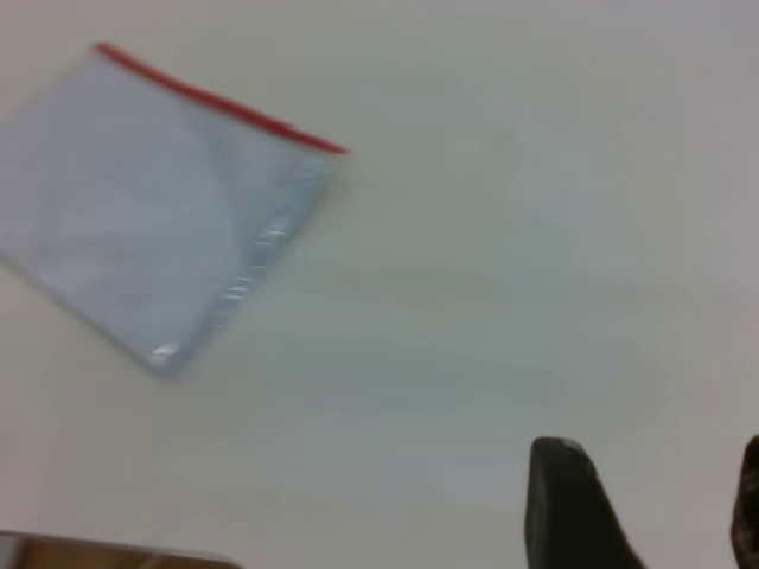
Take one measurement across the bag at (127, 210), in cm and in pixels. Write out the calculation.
Actual size ≈ 23.3 cm
Edges: (60, 304), (211, 94)
Size in pixels = √((211 − 60)² + (304 − 94)²) = 259 px
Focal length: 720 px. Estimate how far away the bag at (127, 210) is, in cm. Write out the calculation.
Depth = focal length × actual size ÷ size in pixels = 720 × 23.3 ÷ 259 = 64.8 cm
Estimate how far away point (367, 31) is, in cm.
68.3
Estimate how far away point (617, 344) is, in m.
0.517
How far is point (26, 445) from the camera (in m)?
0.522
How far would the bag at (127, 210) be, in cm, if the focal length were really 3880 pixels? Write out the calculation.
Depth = focal length × actual size ÷ size in pixels = 3880 × 23.3 ÷ 259 = 349.1 cm
